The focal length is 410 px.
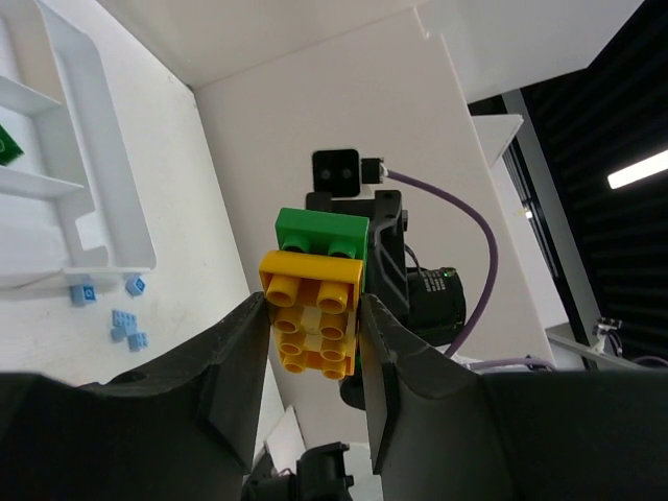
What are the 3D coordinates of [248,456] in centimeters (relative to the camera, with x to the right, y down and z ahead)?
(-2.3, 5.3, 10.8)

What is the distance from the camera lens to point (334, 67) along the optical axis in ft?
2.840

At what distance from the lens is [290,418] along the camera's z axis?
0.816 meters

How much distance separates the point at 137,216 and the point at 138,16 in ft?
1.419

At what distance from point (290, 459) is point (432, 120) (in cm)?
71.9

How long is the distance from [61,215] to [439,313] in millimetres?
351

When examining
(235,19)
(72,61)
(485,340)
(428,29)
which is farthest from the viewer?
(428,29)

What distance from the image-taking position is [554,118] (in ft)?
11.016

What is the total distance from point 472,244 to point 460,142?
0.693 feet

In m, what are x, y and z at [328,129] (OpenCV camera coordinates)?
(-0.017, -0.267, 0.863)

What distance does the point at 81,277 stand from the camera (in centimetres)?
33.2

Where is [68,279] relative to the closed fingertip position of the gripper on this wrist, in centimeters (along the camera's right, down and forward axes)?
(-21.1, 0.2, 17.8)

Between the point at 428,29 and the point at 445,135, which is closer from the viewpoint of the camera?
the point at 445,135

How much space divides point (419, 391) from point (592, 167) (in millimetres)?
3665

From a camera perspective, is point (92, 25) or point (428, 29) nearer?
point (92, 25)

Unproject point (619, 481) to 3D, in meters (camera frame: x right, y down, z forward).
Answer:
(0.020, 0.016, 0.029)

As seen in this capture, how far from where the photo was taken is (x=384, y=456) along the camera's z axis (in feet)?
0.264

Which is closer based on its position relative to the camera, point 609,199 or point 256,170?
point 256,170

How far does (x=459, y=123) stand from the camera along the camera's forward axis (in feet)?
2.741

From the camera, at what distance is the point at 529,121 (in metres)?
3.529

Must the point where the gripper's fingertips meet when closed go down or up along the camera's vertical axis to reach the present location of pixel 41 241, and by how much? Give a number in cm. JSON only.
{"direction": "up", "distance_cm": 2.8}

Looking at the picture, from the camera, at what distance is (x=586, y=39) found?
119.9cm

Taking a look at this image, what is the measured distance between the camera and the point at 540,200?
349.1 centimetres

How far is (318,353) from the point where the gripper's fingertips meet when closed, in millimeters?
29

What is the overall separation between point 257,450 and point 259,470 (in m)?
0.033

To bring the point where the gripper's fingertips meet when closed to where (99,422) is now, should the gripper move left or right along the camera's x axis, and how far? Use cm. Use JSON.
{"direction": "left", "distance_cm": 2.0}

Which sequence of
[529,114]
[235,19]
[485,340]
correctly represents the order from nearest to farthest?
[235,19]
[485,340]
[529,114]
